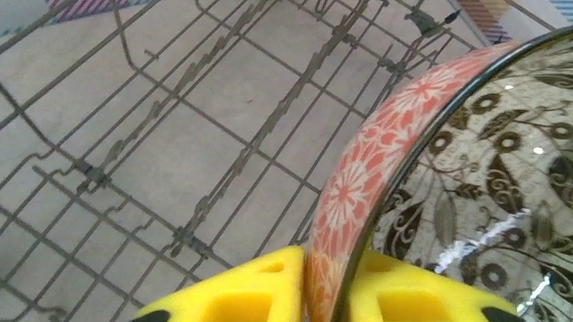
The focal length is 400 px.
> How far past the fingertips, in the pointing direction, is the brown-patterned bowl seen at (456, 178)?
4.1 cm
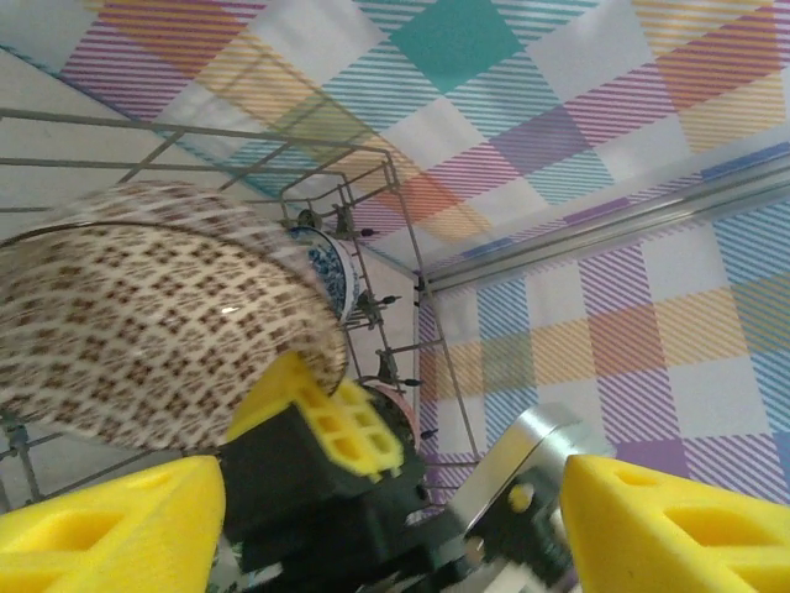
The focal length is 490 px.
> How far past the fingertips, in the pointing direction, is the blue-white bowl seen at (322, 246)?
41.3 cm
